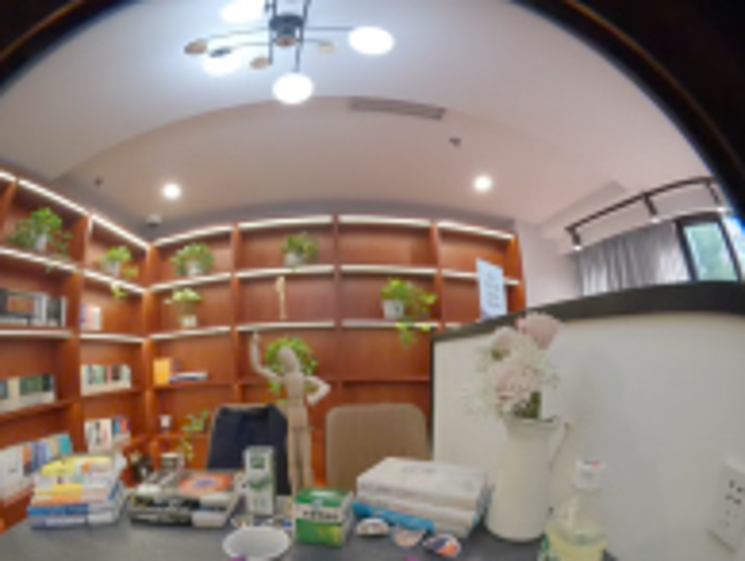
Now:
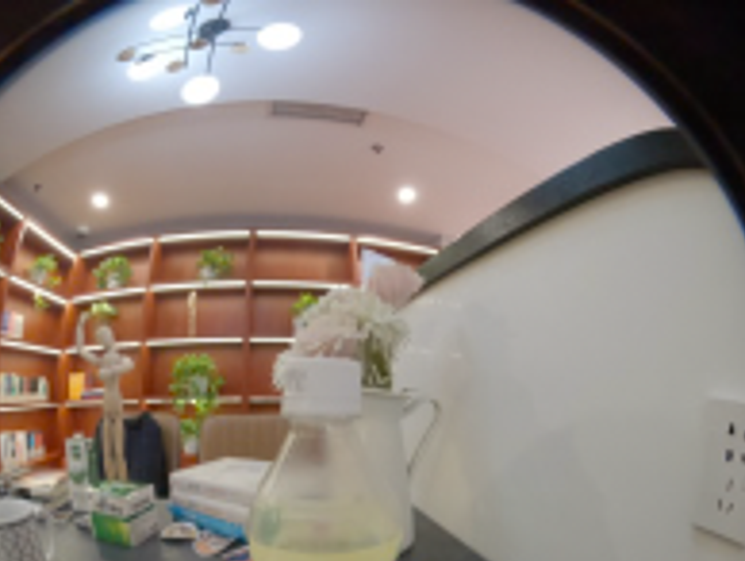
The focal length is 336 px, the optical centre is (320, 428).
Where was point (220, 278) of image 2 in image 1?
[308, 263]
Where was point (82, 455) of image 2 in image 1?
[265, 465]
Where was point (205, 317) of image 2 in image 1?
[294, 301]
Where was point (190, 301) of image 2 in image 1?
[278, 286]
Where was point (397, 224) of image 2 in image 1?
[473, 209]
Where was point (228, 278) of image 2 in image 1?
[315, 263]
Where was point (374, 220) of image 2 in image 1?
[451, 206]
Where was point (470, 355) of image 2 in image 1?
[591, 390]
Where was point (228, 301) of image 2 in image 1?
[316, 285]
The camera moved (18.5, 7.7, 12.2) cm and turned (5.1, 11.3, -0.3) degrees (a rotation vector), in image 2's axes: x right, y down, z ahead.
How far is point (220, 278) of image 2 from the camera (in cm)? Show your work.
Match in image 1: (308, 263)
Lens distortion: too large to triangulate
Depth ≈ 227.5 cm
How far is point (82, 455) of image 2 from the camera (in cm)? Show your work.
Match in image 1: (265, 465)
Lens distortion: too large to triangulate
Depth ≈ 47.4 cm
